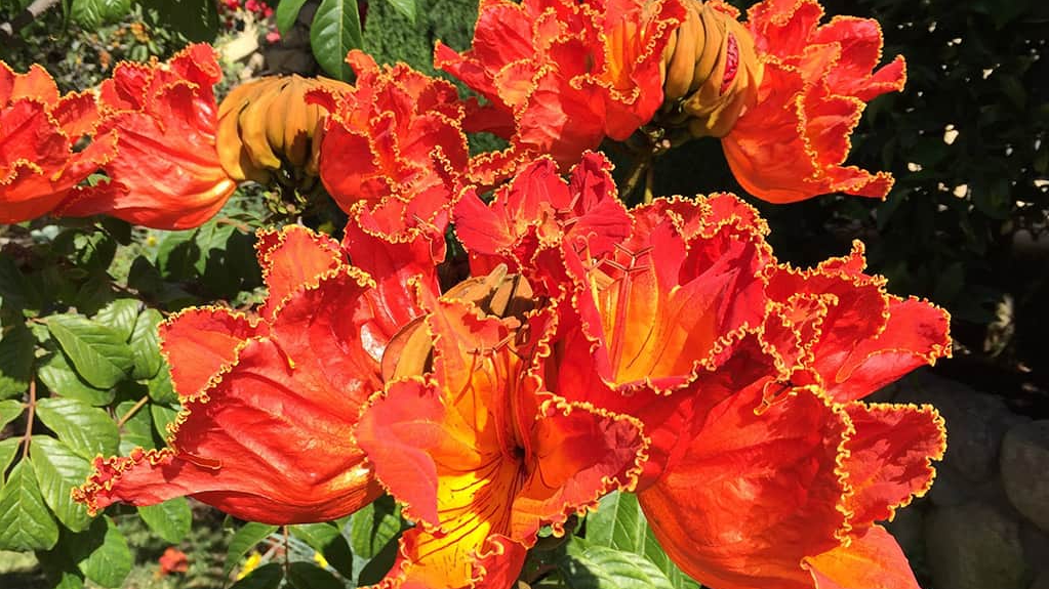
Operator: How long do you think the red flower seen at x=282, y=381 is? In centimetres, please.
Robot: 15.0
Operator: So how far away from us is the rock seen at x=975, y=562 in this picture? In centimetres, please.
Robot: 139.3
Operator: Is the red flower seen at x=282, y=381 small enough across to fit a 5 cm opening?
Robot: No.
Operator: Taking depth into account, what's the distance between the rock seen at x=975, y=562 and the flower cluster seen at x=561, y=344? In centimetres, please.
Robot: 121.0
Operator: Could you estimate how far the flower cluster seen at x=561, y=344 is from the camera? In centimetres, please.
Robot: 39.6
